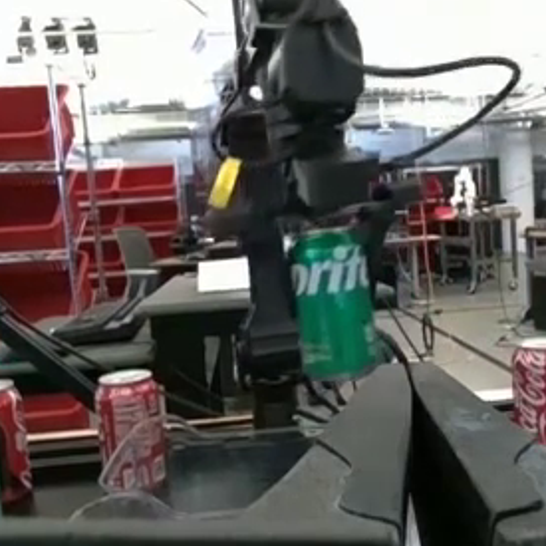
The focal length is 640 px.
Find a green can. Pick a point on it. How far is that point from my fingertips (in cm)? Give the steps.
Where the fingertips would meet: pixel (403, 391), depth ≈ 10.9 cm
Green can: pixel (328, 261), depth ≈ 52.3 cm
Forward = object depth − fingertip depth = 52.3 − 10.9 = 41.4 cm
Right of the fingertips ≈ -2.1 cm
Down from the fingertips ≈ -3.5 cm
Straight-line distance = √(forward² + right² + down²) = √(41.4² + (-2.1)² + (-3.5)²) = 41.6 cm
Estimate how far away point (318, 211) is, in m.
0.506
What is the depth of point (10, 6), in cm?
425.6
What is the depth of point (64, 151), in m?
2.561
